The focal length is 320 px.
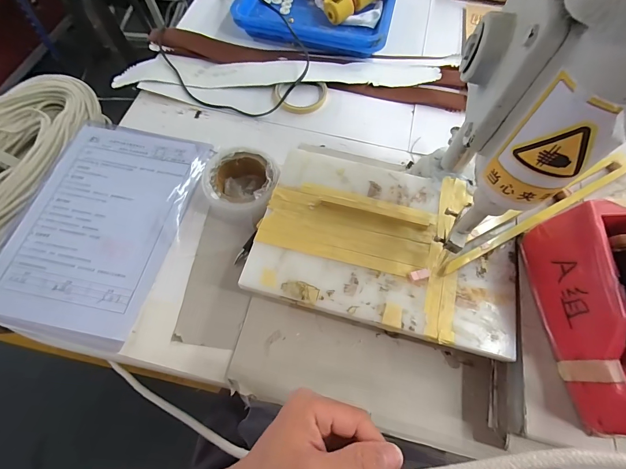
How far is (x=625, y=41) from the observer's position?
0.137 meters

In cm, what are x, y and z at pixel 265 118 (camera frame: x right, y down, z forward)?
(-7.7, -19.1, 53.0)

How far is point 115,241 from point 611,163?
667 millimetres

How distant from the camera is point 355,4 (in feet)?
1.919

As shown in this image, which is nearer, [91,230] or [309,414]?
[309,414]

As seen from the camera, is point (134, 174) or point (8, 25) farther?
point (8, 25)

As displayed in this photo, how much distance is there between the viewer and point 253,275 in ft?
1.180

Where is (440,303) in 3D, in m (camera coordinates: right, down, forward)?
(0.138, 0.075, 0.351)

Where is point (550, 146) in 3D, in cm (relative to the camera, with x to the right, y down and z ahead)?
(13.9, -5.2, 18.9)

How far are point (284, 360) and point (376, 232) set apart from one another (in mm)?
186

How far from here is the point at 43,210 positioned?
44.5 cm

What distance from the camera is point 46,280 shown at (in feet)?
1.338

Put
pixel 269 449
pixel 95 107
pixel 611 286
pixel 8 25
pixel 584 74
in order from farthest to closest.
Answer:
pixel 8 25 → pixel 95 107 → pixel 611 286 → pixel 269 449 → pixel 584 74

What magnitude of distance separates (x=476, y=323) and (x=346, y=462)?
0.683ft

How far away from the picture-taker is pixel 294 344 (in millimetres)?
389

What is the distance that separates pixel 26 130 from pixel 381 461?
1.030 meters

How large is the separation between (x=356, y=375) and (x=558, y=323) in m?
0.216

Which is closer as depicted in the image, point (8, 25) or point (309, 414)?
point (309, 414)

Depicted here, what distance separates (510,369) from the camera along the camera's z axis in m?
0.339

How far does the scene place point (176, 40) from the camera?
56.8 cm

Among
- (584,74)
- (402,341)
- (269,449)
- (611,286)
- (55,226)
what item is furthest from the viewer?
(55,226)

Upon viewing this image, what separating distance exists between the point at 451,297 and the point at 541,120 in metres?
0.215

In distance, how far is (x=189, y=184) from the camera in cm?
46.5
